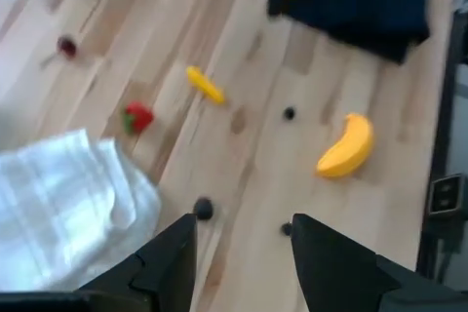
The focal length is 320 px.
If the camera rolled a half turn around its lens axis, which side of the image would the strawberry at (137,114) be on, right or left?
Right.
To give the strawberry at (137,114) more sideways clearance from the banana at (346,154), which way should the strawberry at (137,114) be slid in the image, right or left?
Left.
